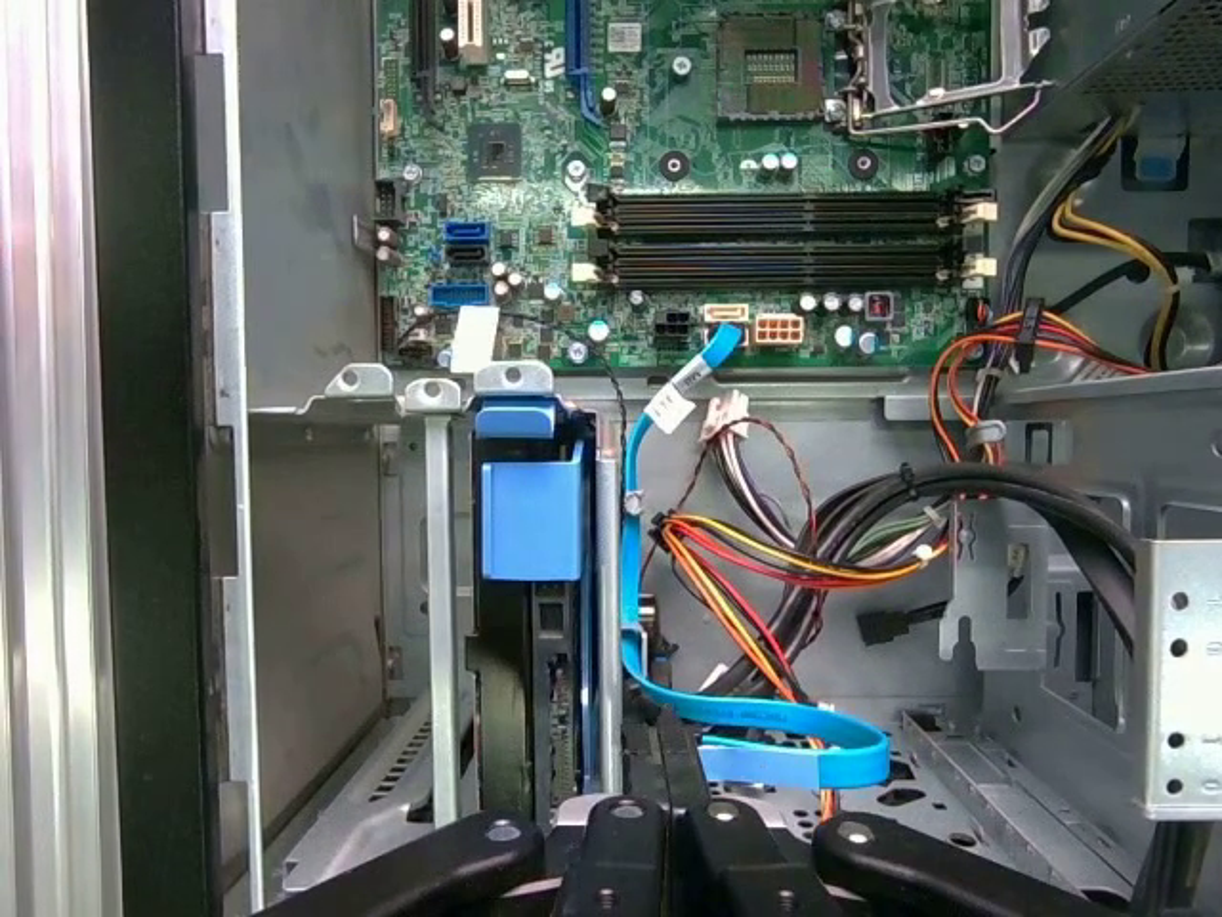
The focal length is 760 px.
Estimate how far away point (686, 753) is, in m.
0.141
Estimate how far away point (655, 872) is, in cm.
9.1
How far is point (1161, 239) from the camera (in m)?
0.304
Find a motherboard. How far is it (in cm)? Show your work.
Position in the image: (634, 176)
Edge pixels: (377, 185), (990, 185)
Apparent size = 990 - 377 = 613 px
True size ≈ 24.1 cm
Distance = focal length × true size / apparent size = 760 × 24.1 / 613 = 29.9 cm
